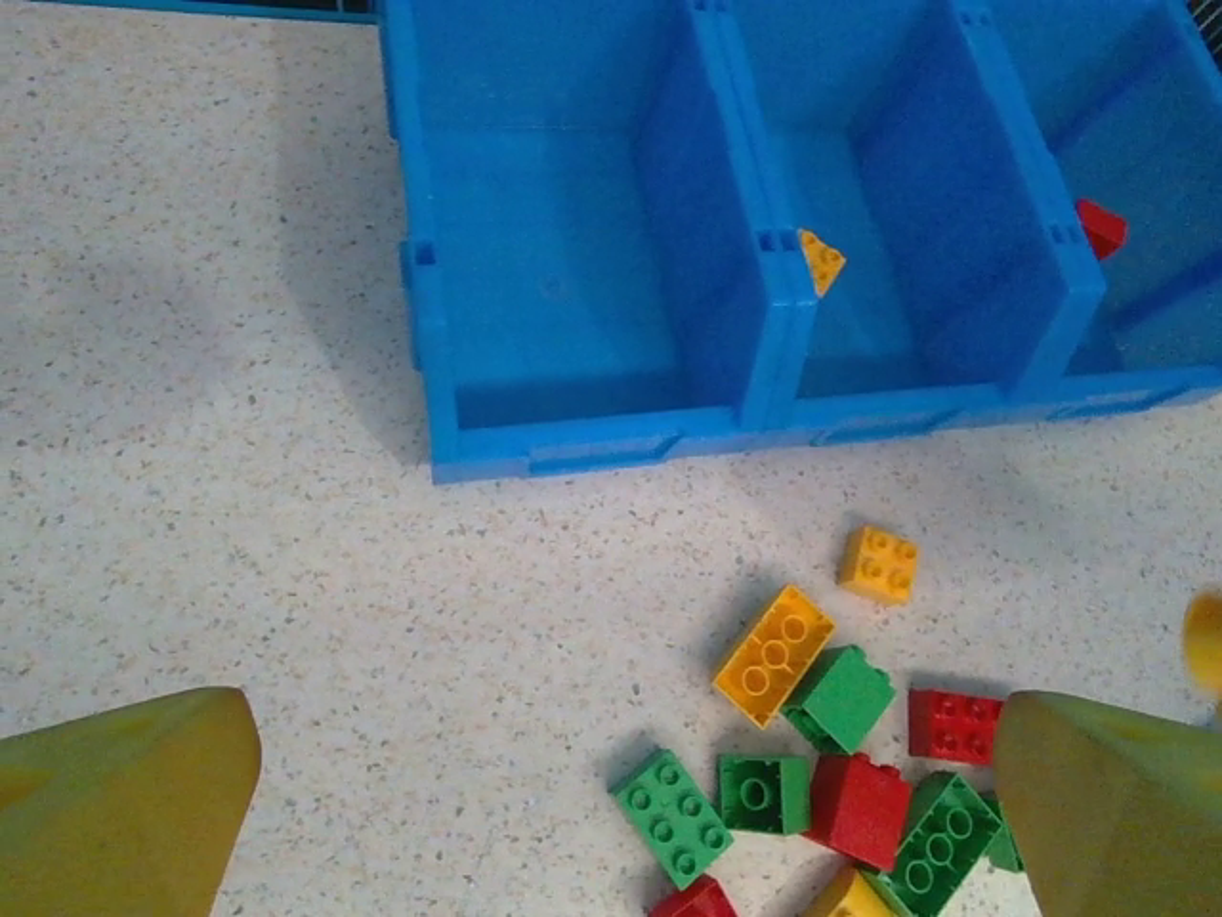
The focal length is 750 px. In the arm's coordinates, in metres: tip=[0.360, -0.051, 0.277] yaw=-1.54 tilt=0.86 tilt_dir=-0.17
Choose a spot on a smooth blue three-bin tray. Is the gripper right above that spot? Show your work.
Smooth blue three-bin tray: pixel (621, 163)
Going straight down, the gripper lands at: (488, 738)
Offset right in the image: about 0.056 m
Offset up in the image: about 0.327 m
Image right, in the arm's axes = (cos(yaw), sin(yaw)) = (cos(-1.54), sin(-1.54)) = (0.031, -1.000)
Image up, in the arm's axes = (-sin(yaw), cos(yaw)) = (1.000, 0.031)
Move = offset right * image right + offset up * image up = 0.056 * (0.031, -1.000) + 0.327 * (1.000, 0.031) = (0.329, -0.046) m
Target = tip + move = (0.360, -0.051) + (0.329, -0.046) = (0.689, -0.097) m
Length of the move = sqrt(0.329^2 + (-0.046)^2) = 0.332 m
Lined up (within 0.02 m)? 0.332 >= 0.02, so no
